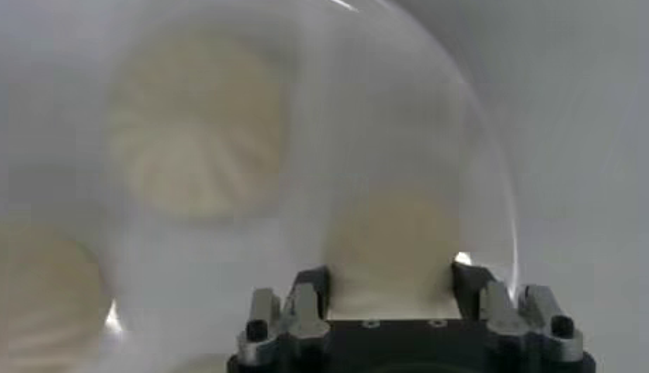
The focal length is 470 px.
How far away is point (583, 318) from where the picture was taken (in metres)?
0.278

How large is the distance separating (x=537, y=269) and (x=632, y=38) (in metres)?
0.156

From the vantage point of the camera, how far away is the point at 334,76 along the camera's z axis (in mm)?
227

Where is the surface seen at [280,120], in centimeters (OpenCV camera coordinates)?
(-2.1, -3.3, 23.1)

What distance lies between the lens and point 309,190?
0.259 m

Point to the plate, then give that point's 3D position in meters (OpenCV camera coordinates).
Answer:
(4, 114), at (-0.135, -0.031, 0.210)

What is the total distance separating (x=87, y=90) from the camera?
229mm

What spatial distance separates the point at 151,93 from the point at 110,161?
0.139ft

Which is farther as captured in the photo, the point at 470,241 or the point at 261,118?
the point at 470,241

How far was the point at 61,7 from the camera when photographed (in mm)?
203

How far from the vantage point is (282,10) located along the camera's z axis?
217mm

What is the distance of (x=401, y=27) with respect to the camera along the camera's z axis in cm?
21.8

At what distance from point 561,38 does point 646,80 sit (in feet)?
0.223

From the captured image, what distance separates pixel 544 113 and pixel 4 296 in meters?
0.301

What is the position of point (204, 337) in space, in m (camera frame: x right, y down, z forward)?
(-0.063, 0.080, 0.257)

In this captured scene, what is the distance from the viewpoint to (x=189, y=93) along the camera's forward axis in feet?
0.743

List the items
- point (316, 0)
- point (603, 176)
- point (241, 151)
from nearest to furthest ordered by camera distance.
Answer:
point (316, 0), point (241, 151), point (603, 176)

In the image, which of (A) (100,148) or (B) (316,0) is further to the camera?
(A) (100,148)
